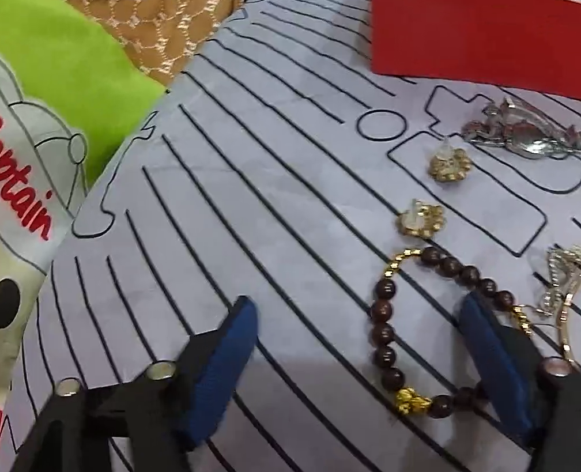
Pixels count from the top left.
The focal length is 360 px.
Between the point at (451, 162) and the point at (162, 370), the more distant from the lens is the point at (451, 162).
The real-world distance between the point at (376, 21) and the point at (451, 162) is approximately 3.5 inches.
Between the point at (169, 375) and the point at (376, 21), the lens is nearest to the point at (169, 375).
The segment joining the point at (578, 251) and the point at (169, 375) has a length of 6.0 inches.
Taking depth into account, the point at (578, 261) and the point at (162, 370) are 5.9 inches apart.
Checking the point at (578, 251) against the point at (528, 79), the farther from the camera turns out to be the point at (528, 79).
